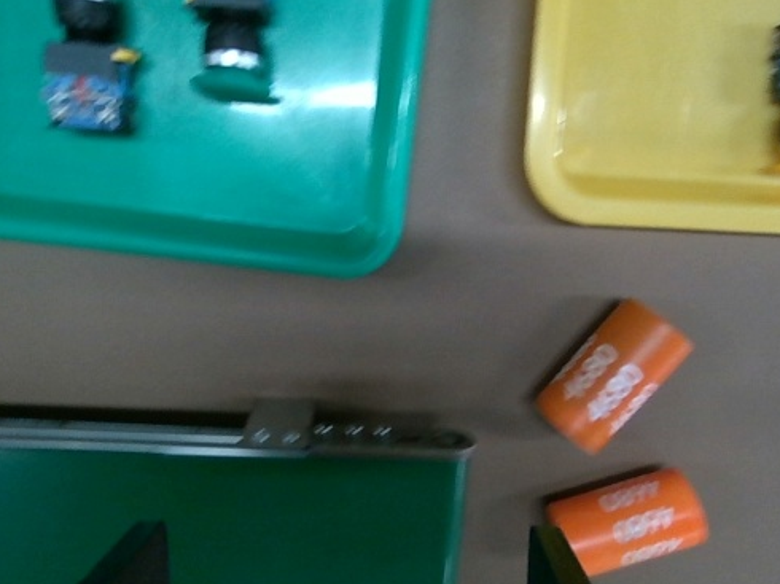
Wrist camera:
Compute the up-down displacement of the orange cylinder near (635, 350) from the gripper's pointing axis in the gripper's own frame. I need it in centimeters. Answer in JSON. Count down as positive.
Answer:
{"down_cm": -2.2}
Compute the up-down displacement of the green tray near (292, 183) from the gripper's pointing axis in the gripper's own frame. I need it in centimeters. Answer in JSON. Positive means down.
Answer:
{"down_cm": -11.2}
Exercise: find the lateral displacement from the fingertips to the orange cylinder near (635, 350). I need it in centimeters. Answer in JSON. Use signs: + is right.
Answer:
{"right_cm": 14.2}
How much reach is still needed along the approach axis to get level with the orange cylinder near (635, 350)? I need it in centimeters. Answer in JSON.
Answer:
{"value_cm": 16.9}
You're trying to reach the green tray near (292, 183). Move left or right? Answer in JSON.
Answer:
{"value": "left"}
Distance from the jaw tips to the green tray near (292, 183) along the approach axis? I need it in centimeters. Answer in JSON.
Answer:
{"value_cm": 18.3}
